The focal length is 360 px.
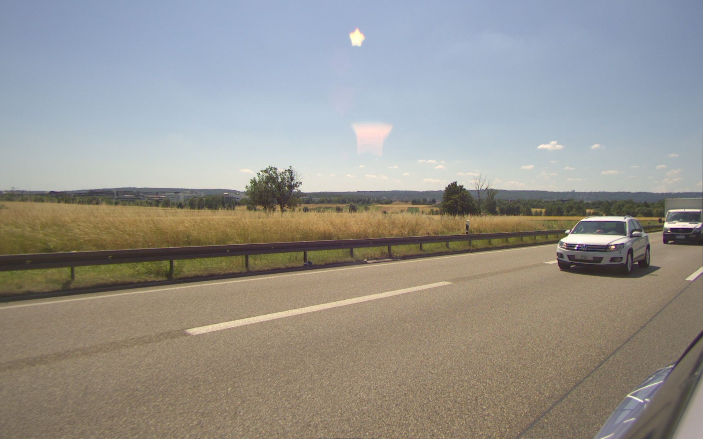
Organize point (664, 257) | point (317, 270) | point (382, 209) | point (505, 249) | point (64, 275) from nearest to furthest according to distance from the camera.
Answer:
point (64, 275) → point (317, 270) → point (664, 257) → point (505, 249) → point (382, 209)

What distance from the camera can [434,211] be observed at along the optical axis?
22086 millimetres

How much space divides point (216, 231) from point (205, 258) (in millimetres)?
2404

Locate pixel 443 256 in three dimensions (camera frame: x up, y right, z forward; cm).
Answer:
(-158, 385, 1444)

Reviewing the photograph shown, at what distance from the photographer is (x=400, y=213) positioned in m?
23.2

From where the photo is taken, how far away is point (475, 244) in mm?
18111

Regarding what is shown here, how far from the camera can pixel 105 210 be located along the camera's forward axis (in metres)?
12.0

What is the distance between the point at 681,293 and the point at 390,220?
612 inches

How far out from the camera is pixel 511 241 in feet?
67.9

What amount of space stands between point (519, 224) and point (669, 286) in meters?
22.0

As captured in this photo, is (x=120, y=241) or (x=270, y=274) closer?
(x=270, y=274)

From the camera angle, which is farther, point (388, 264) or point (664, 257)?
point (664, 257)

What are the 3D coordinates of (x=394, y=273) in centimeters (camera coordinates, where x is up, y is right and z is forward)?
(-153, 130, 1003)

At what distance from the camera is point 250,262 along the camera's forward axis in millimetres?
10586

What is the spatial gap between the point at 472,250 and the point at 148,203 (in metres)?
14.6

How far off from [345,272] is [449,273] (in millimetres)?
2815

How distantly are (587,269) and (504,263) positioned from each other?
7.57ft

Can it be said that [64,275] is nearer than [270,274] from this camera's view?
Yes

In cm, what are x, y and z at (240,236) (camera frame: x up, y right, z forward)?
(-78, -409, 1389)

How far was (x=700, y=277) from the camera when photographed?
9187mm

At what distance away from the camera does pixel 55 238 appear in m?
10.1

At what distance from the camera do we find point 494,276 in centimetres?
949

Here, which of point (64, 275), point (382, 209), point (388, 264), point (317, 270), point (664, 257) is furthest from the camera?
point (382, 209)
